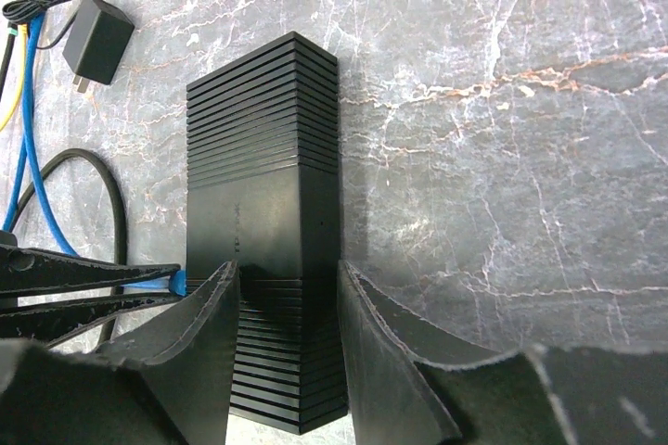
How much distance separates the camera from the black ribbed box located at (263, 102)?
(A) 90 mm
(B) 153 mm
(B) 153 mm
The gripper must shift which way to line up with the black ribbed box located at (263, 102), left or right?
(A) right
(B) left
(B) left
